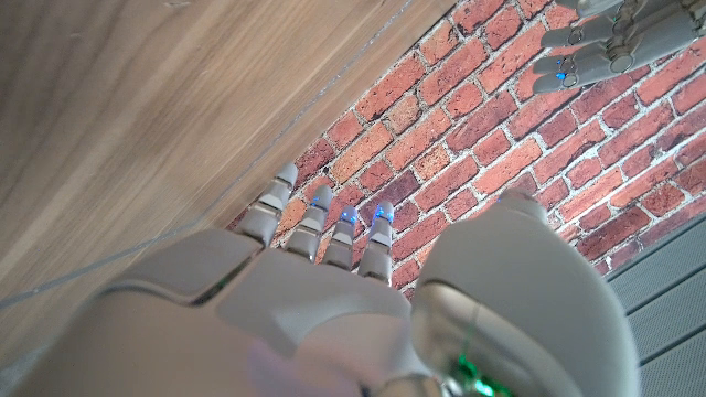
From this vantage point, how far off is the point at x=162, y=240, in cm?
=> Approximately 38.8cm.
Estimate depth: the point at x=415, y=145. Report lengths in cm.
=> Approximately 64.0cm.
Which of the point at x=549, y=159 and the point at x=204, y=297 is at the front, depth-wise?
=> The point at x=204, y=297.
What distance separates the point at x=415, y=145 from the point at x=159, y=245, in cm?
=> Approximately 56.9cm.
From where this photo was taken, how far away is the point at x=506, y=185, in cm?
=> Approximately 66.2cm.
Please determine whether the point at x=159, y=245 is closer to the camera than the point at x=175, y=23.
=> No.
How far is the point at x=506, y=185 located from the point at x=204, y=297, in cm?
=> Approximately 75.1cm.
